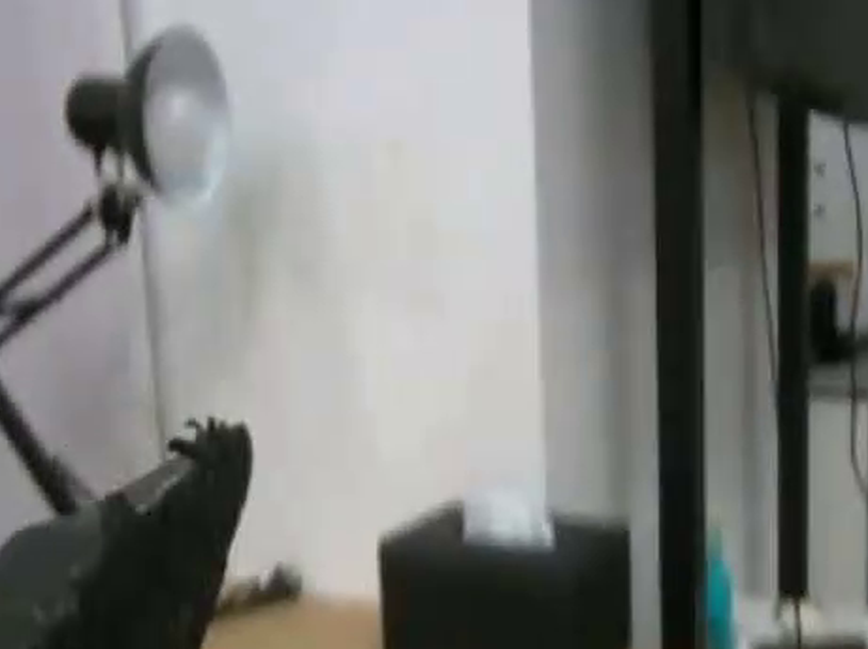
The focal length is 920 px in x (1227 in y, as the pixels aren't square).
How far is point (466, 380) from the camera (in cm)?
93.5
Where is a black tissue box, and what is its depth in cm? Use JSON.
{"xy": [516, 617], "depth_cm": 79.0}
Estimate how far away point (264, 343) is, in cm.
105.5
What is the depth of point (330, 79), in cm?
96.0
